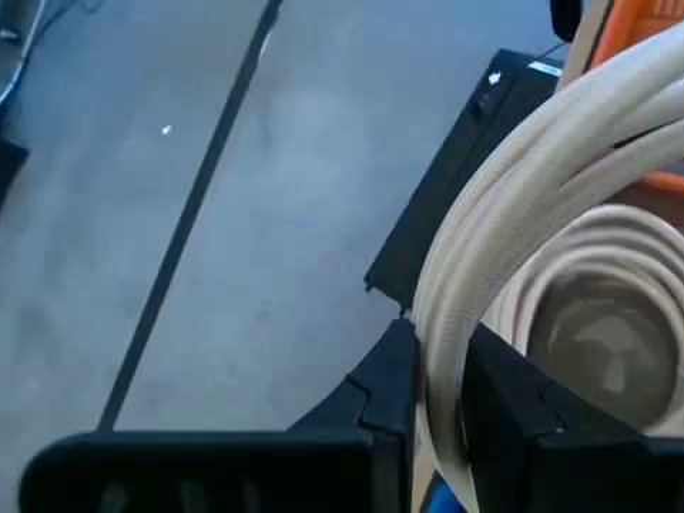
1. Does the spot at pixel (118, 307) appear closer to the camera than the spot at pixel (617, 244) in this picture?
no
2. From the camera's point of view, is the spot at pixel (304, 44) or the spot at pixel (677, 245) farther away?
the spot at pixel (304, 44)
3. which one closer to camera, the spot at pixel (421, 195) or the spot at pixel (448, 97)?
the spot at pixel (421, 195)
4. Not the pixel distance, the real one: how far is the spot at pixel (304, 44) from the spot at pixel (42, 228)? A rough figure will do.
1.3 m
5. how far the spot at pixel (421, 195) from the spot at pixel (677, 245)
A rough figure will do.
0.6 m
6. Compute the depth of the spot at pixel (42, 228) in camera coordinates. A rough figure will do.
2.0 m
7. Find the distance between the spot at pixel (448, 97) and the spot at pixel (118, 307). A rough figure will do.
1.3 m
